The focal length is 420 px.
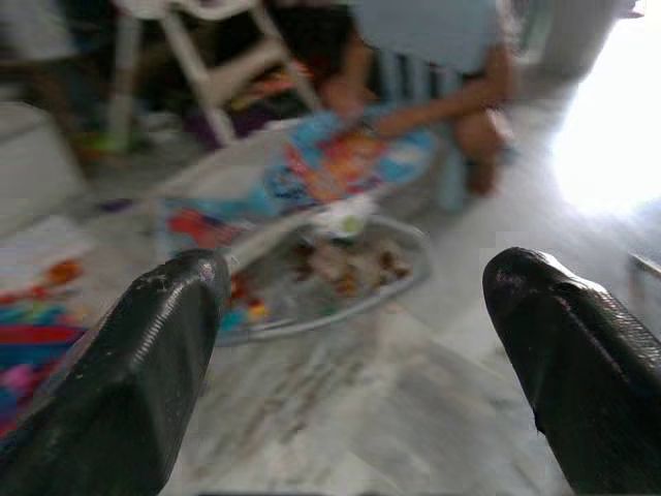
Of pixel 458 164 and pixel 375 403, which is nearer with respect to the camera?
pixel 375 403

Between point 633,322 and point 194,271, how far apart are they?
0.252 feet

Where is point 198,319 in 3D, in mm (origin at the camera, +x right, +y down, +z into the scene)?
(-27, 14, 84)

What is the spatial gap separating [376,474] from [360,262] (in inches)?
18.45

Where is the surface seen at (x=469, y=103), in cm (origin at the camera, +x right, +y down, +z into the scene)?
(29.7, -31.7, 92.3)

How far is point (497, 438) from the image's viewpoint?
80.3 cm

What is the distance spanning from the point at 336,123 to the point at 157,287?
981 millimetres

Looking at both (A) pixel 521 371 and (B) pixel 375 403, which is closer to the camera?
(A) pixel 521 371

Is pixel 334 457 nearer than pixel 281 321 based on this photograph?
Yes

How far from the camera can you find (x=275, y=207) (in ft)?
3.342

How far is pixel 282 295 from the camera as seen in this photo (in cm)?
104.6

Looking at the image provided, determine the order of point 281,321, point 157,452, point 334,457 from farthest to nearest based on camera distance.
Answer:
point 281,321, point 334,457, point 157,452

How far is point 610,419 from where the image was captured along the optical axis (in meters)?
0.061

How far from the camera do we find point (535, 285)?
0.080m

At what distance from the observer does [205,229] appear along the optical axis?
3.140 feet

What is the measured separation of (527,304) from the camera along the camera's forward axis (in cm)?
8.3

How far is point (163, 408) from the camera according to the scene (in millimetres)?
68

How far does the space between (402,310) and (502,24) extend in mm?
648

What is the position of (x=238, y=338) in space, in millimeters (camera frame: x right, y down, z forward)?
(-218, 204, 954)

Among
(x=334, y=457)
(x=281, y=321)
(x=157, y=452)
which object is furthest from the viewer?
(x=281, y=321)

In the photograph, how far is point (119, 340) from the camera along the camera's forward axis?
0.204 feet

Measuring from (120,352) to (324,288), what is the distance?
995 mm

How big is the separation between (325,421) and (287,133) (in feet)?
2.211
